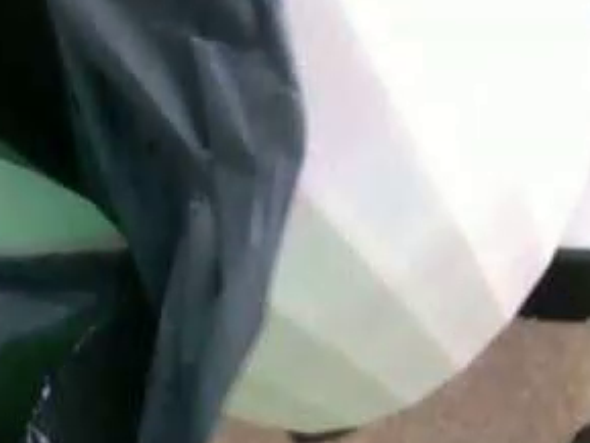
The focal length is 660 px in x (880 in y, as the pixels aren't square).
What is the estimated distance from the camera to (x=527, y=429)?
462mm

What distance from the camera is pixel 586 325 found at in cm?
51.9

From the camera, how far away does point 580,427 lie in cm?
45.7

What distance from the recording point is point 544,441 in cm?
45.3
